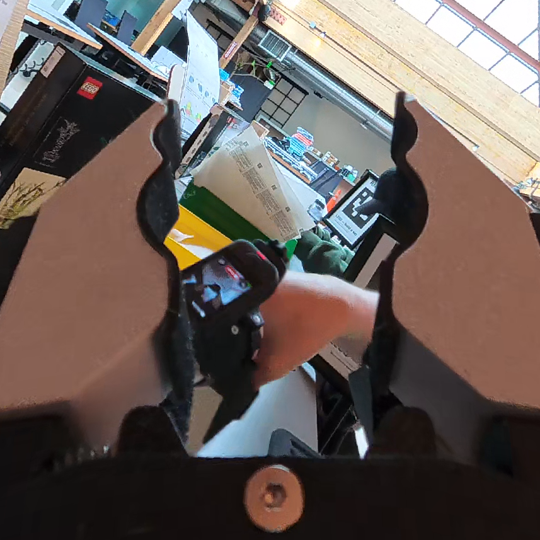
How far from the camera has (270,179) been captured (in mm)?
1107

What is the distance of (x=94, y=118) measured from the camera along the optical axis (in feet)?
2.010

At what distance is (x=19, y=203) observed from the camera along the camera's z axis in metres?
0.627

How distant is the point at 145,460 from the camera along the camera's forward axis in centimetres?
6.1

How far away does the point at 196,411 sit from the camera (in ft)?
1.308

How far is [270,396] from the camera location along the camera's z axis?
33.06 inches

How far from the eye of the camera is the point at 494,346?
72 mm
